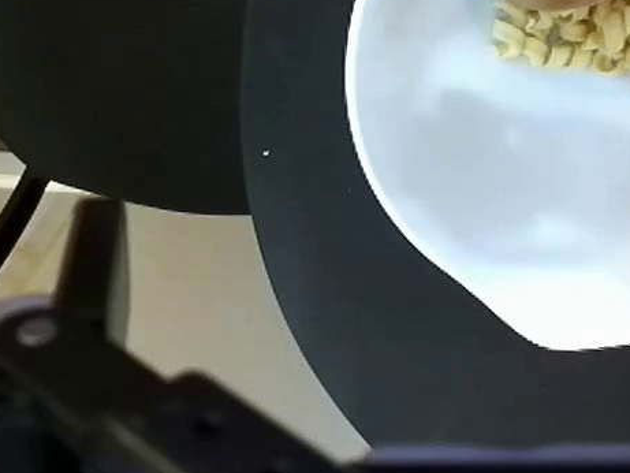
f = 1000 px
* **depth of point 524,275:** 53 cm
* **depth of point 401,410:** 81 cm
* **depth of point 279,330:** 137 cm
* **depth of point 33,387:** 11 cm
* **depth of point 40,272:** 145 cm
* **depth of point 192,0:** 91 cm
